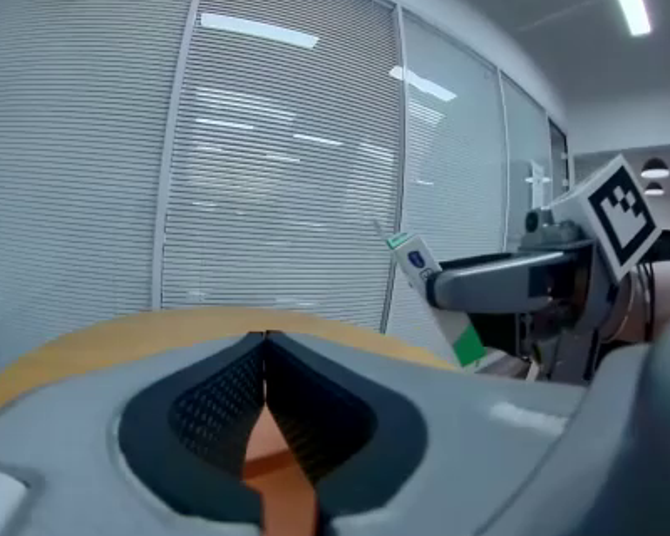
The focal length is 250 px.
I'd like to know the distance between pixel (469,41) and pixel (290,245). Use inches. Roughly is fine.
82 inches
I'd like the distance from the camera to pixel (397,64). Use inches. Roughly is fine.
44 inches
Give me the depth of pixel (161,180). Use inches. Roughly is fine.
28 inches
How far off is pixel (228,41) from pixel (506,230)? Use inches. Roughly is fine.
86 inches
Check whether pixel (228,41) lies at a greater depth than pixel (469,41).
No
